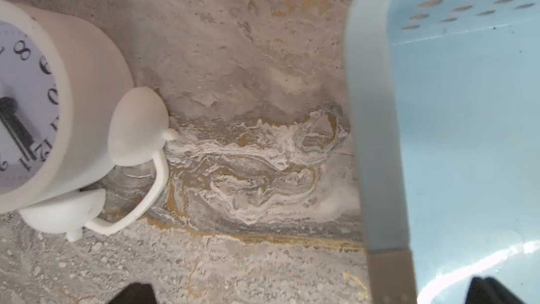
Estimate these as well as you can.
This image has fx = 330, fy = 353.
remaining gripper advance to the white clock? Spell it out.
Seven centimetres.
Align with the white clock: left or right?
Left.
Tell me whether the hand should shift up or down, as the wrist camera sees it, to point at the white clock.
Up.
